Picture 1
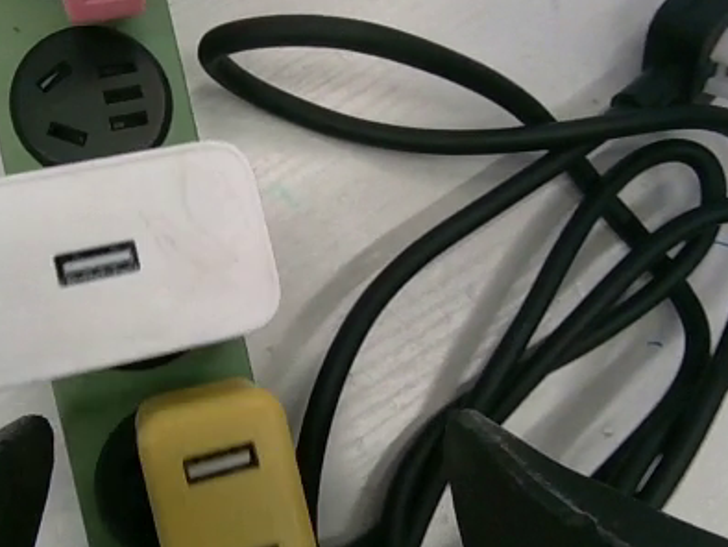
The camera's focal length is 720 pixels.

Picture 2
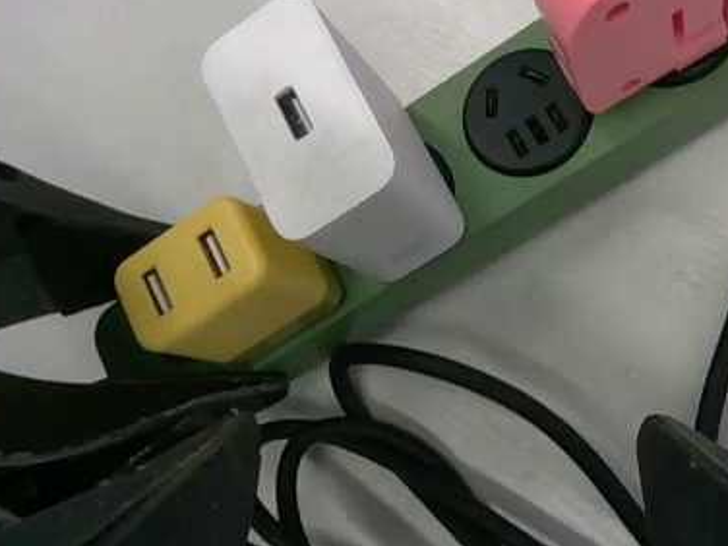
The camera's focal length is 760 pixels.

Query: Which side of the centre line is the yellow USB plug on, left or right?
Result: left
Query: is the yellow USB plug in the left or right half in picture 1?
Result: left
